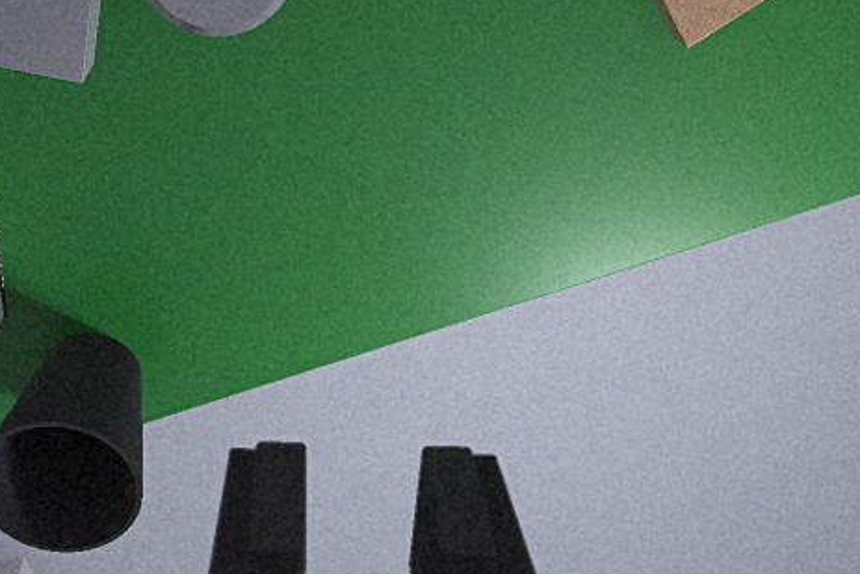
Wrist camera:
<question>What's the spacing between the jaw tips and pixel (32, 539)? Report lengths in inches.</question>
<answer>17.6 inches</answer>
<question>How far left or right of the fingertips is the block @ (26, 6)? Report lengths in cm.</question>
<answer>Left 13.9 centimetres</answer>
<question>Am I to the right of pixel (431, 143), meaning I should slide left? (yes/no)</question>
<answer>No</answer>
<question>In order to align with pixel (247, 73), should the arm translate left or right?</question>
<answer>Left</answer>
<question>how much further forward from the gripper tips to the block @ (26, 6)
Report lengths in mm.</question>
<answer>379 millimetres</answer>
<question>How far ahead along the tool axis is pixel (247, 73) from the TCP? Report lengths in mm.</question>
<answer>417 millimetres</answer>
